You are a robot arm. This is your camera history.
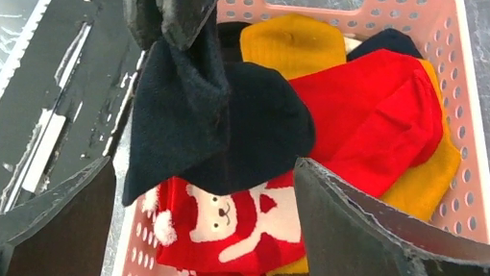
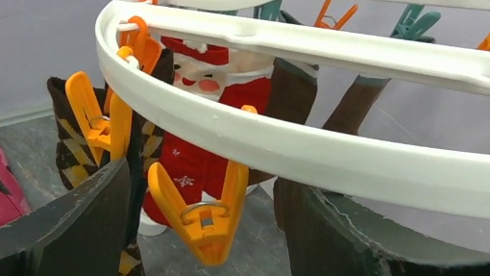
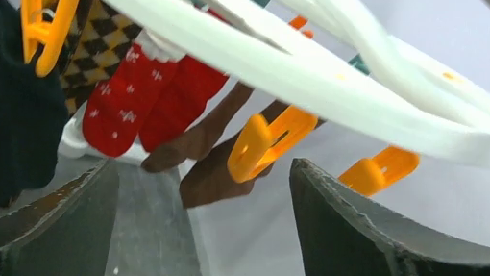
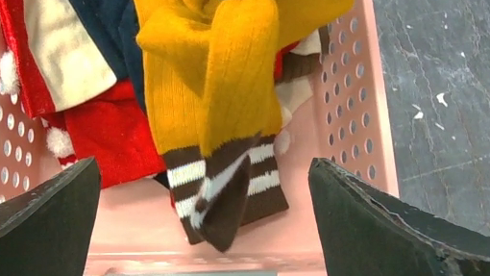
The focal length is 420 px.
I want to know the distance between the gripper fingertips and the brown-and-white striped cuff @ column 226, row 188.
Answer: ~2.1 cm
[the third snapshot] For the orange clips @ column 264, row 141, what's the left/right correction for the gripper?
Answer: right: 2.5 cm
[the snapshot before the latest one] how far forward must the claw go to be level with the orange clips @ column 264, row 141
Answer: ~2.2 cm
